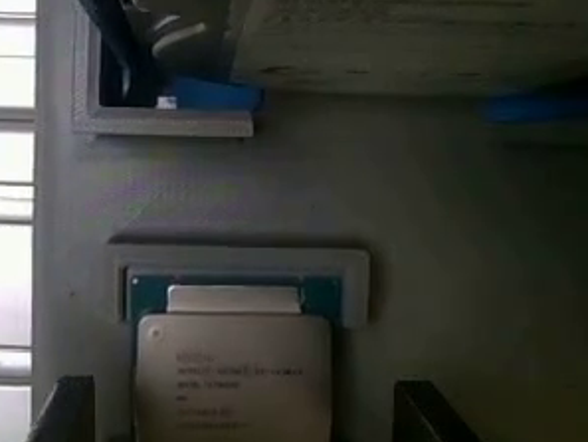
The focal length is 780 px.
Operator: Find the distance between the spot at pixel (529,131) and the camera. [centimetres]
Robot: 18.3 centimetres.
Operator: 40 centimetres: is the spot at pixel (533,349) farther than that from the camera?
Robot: No.
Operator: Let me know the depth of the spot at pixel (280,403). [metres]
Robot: 0.170 metres.
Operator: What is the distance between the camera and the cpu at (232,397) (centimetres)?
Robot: 16.9 centimetres.
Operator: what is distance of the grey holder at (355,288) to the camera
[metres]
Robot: 0.174 metres.
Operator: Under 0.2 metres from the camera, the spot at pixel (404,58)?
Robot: Yes.
